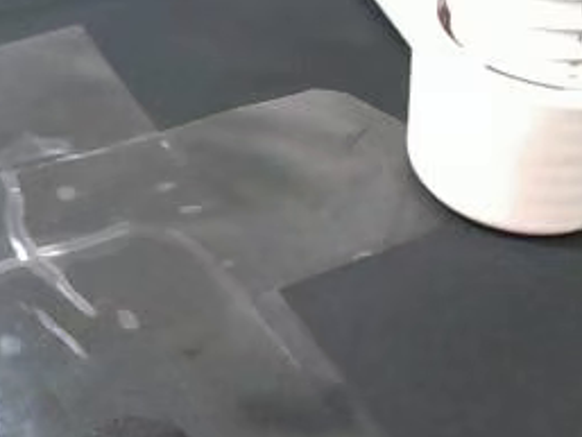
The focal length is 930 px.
The estimated depth of the ribbed socket located at (555, 143) from the camera is 0.20 m.
In camera coordinates, the point at (112, 376) has a depth of 0.20 m.
The scene depth at the point at (435, 220) is 0.23 m.
Measured in 3D, the distance from the ribbed socket located at (555, 143) to the point at (218, 89) is 0.10 m.
In camera coordinates, the point at (257, 173) has a depth of 0.24 m.
